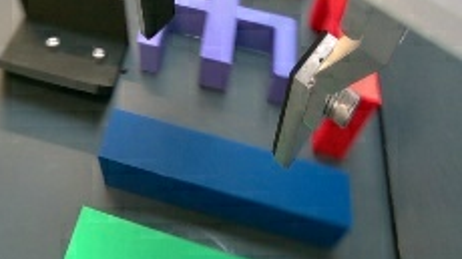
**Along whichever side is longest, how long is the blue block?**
About 7.7 inches.

